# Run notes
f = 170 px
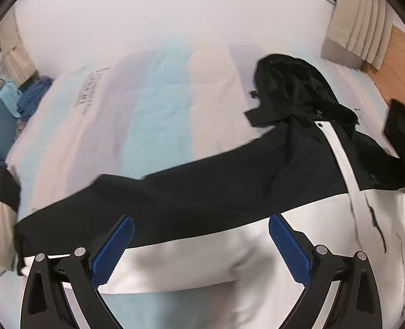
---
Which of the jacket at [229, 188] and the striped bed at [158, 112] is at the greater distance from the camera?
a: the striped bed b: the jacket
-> a
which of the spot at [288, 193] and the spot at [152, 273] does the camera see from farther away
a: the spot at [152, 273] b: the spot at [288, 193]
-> b
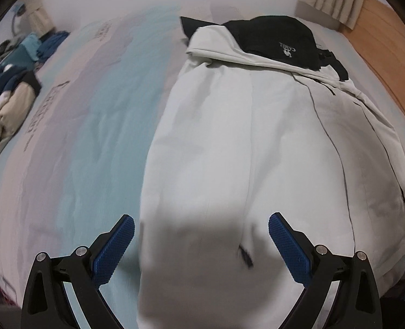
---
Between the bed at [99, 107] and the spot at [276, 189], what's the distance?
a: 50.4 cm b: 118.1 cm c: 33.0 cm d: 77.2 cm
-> c
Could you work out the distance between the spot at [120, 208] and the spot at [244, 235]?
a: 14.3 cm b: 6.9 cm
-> a
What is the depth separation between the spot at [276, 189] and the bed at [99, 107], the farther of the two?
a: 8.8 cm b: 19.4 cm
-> a
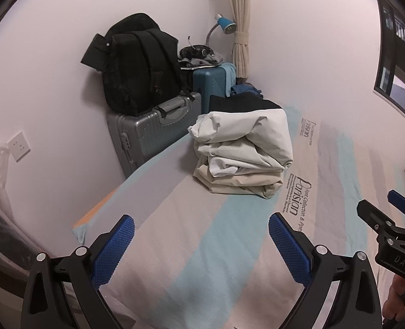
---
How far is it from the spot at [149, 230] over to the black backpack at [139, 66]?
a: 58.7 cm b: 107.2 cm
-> a
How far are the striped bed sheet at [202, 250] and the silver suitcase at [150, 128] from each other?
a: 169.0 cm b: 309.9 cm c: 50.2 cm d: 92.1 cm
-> c
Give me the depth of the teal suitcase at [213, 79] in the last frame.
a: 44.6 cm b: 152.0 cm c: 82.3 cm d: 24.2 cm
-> c
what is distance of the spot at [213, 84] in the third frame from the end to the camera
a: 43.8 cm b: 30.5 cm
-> a
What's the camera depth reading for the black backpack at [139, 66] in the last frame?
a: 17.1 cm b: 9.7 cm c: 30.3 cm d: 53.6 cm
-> d
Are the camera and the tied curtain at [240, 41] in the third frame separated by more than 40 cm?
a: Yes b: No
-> a
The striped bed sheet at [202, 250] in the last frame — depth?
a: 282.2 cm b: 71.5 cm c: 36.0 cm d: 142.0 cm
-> c
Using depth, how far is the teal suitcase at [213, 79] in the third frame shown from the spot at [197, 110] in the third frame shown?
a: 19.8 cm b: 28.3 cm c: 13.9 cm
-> a
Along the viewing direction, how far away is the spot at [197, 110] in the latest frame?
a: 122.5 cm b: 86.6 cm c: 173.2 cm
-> b
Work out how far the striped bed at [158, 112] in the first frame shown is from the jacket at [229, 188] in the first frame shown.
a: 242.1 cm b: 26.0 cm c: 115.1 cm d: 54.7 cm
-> b
